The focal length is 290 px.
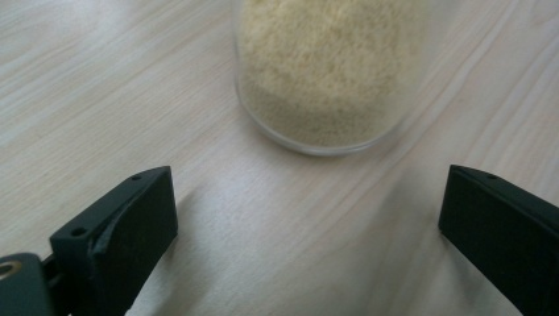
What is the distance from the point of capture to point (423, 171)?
127mm

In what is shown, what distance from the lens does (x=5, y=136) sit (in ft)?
0.425

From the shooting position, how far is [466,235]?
8.5 cm

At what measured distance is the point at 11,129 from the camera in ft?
0.430

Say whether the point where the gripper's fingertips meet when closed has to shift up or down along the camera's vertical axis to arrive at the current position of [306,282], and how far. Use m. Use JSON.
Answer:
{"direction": "down", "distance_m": 0.040}

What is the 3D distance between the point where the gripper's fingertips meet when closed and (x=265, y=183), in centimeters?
2.0

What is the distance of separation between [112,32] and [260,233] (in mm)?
139

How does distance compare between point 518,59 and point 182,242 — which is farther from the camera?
point 518,59

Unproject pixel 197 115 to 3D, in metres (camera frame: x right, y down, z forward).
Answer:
(-0.039, -0.021, 0.136)

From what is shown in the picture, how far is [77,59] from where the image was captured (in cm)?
14.9

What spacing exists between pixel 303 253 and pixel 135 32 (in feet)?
0.487

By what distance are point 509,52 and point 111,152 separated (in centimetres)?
21.3

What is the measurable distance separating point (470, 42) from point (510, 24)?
3.2 centimetres

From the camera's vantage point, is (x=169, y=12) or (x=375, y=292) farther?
(x=169, y=12)

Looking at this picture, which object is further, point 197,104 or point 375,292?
point 197,104

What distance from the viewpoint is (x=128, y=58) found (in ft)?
0.493

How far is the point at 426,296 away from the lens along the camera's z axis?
108 mm

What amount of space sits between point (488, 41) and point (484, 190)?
0.421 feet

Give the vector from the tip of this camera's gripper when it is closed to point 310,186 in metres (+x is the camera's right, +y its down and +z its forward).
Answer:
(0.004, 0.005, 0.012)

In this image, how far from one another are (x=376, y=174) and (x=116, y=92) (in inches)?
5.13

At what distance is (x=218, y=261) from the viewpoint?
0.364 ft

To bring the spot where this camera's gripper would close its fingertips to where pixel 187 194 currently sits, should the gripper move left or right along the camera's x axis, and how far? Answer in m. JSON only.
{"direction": "left", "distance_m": 0.049}

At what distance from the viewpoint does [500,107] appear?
5.57 inches

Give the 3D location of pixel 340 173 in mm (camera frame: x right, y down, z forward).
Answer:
(27, 7, 128)

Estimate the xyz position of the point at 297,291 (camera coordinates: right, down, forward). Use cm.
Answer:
(0.7, 5.0, 10.7)
